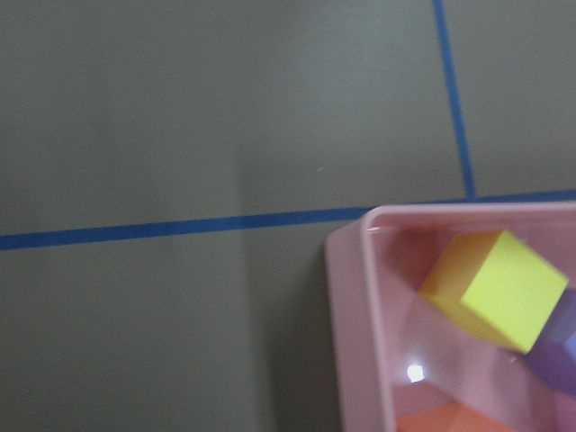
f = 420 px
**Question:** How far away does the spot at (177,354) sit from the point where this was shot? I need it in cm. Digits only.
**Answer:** 30.3

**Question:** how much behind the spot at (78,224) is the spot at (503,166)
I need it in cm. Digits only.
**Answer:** 6.6

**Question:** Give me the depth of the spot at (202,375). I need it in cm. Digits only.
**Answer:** 30.5

